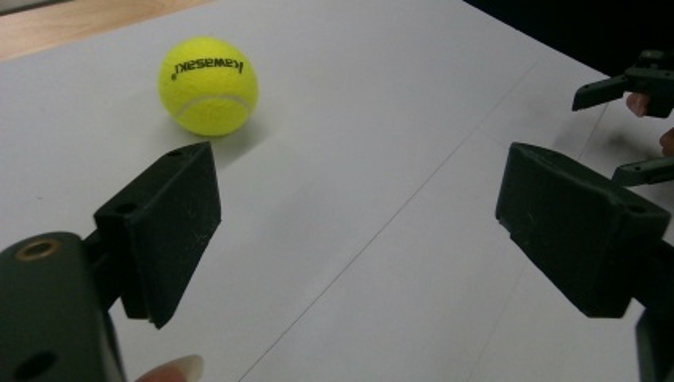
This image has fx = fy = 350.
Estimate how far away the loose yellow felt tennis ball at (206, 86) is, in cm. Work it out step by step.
Real span ≈ 6.2 cm
Edges: (174, 119), (241, 52)
Span in pixels = √((241 - 174)² + (119 - 52)²) = 95 px
Distance = focal length × real span / span in pixels = 350 × 6.2 / 95 = 22.8 cm
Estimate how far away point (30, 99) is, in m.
0.250
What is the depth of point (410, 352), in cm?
19.5
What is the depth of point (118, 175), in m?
0.226
